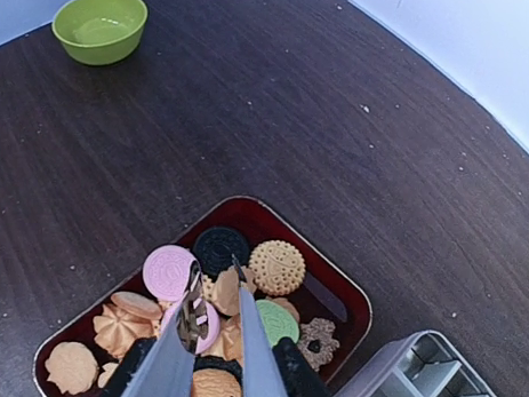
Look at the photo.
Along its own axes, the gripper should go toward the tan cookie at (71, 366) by 0.10 m left and 0.16 m down.
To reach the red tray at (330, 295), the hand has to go right.
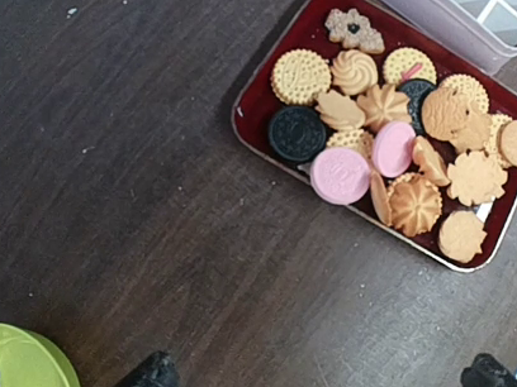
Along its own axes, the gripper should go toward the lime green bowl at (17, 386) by 0.25 m left and 0.19 m down.
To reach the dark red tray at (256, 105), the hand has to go left.
